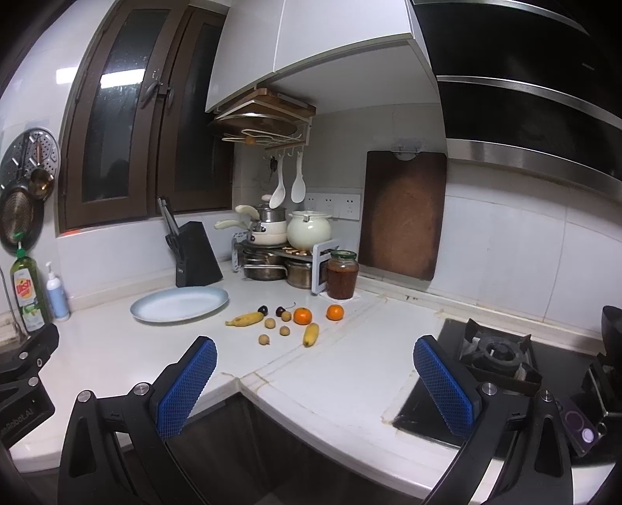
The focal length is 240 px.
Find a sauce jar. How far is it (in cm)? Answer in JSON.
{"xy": [342, 274], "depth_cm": 73.1}
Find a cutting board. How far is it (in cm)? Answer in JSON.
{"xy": [402, 218], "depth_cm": 69.9}
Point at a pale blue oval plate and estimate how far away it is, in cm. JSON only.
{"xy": [180, 304], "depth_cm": 64.9}
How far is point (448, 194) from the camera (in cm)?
61.2
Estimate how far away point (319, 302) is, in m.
0.745
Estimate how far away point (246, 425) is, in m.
0.457
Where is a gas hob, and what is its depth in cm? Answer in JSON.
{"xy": [498, 357], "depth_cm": 36.4}
